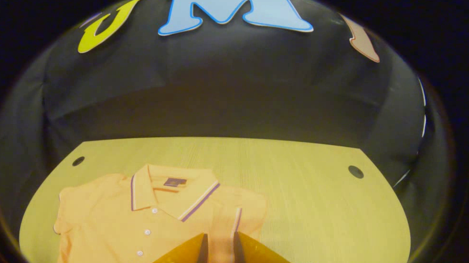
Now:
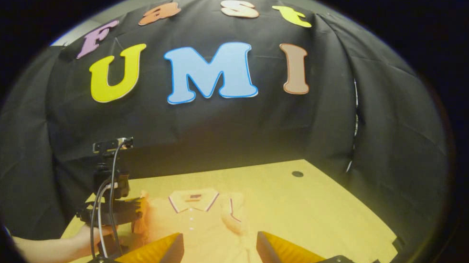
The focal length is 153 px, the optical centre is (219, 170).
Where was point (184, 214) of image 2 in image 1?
[141, 217]
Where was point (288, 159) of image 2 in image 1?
[345, 144]
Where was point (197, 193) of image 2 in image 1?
[180, 176]
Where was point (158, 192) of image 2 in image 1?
[125, 164]
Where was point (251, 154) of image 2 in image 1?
[292, 122]
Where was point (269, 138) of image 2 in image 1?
[325, 103]
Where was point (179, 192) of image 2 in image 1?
[153, 169]
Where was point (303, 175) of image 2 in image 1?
[364, 176]
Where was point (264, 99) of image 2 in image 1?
[322, 43]
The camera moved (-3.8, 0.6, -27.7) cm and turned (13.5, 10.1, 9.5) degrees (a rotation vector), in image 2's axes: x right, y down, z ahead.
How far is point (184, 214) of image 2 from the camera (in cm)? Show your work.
In image 1: (141, 217)
Lens distortion: too large to triangulate
Depth ≈ 43.8 cm
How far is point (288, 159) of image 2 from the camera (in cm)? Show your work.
In image 1: (345, 144)
Lens distortion: too large to triangulate
Depth ≈ 73.8 cm
